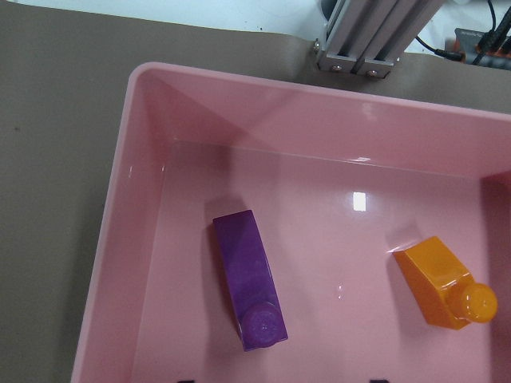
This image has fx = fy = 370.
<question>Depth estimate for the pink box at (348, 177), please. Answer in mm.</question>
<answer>Maybe 322 millimeters.</answer>
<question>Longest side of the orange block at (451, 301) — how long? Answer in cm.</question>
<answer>Around 6.6 centimeters, longest side.</answer>
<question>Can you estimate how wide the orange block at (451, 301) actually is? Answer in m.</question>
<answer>It's about 0.046 meters across.</answer>
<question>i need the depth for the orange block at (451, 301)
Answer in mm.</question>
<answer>Close to 262 millimeters.</answer>
